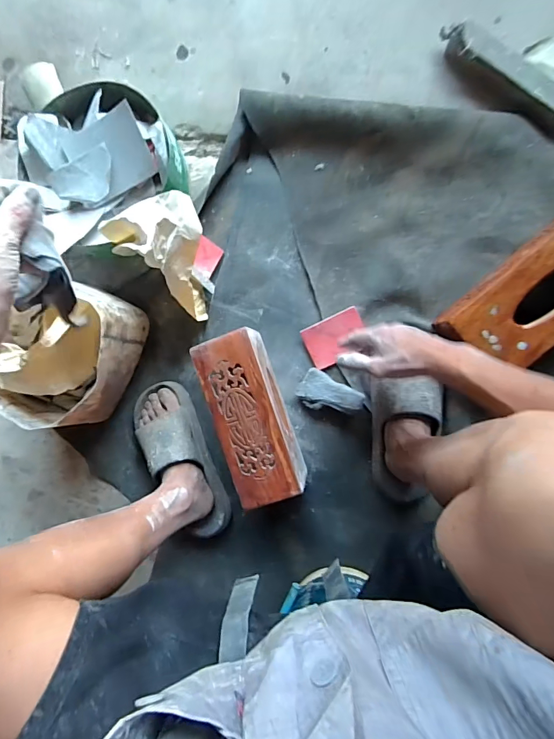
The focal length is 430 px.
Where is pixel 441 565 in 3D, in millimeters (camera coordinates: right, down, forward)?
(125, 150, 328)

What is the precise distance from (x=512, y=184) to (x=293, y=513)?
64.3 cm

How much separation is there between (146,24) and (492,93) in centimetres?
60.8

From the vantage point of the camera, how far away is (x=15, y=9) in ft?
2.626

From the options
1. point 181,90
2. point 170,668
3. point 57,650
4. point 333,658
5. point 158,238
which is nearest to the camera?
point 333,658

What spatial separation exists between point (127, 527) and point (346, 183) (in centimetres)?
63.5

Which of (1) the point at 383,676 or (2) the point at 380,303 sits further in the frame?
(2) the point at 380,303

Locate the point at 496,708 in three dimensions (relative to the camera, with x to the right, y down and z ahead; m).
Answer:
(0.117, 0.181, 0.230)

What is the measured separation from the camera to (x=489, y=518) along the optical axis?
27.8cm

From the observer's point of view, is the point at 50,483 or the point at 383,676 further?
the point at 50,483

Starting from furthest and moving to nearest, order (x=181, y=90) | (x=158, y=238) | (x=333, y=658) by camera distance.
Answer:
1. (x=181, y=90)
2. (x=158, y=238)
3. (x=333, y=658)

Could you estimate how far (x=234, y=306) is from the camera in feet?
2.465

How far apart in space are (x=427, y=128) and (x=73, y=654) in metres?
0.812

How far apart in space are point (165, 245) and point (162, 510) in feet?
1.258

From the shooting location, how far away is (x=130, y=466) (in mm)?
775

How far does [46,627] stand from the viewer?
35.7 centimetres

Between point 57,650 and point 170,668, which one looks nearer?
point 57,650

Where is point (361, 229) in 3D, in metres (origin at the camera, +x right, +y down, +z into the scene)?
(0.141, -0.233, 0.722)

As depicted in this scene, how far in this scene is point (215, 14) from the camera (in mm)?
748

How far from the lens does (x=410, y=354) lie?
0.507 m

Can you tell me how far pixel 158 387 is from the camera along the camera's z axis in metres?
0.751

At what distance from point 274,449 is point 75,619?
12.86 inches

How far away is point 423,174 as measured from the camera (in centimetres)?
70.1
